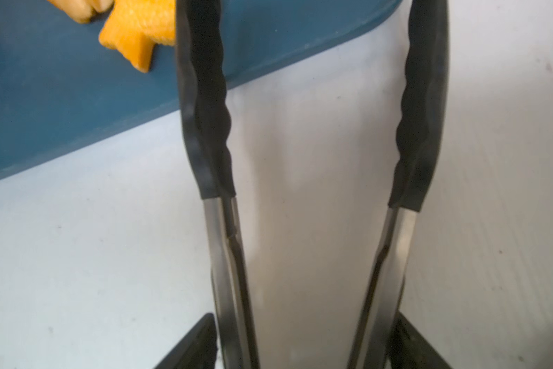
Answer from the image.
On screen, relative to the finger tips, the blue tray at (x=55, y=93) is higher.
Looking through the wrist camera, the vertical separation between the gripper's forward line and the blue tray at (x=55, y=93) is 76 mm up.
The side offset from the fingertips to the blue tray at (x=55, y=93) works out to 142 mm left.
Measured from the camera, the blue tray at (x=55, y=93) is 135 mm away.
